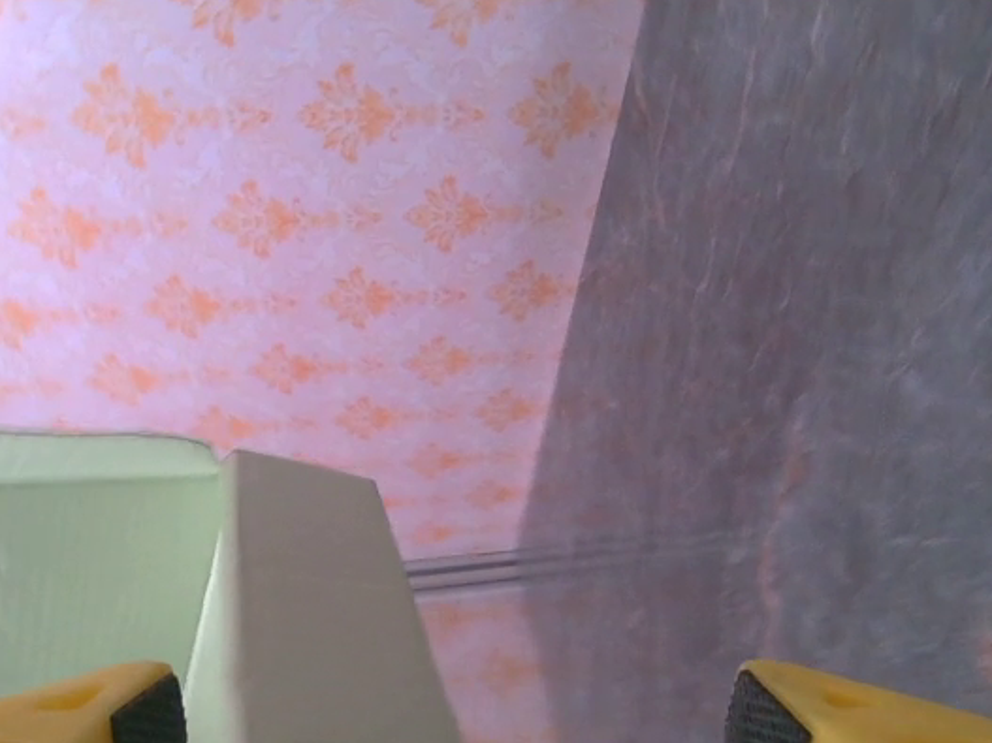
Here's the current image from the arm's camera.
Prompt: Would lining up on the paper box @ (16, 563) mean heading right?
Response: no

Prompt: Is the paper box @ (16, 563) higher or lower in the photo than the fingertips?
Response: higher

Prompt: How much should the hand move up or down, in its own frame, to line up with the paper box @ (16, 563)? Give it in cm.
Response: 4.1 centimeters down

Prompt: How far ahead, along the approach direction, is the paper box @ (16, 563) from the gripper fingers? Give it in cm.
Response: approx. 8.1 centimeters

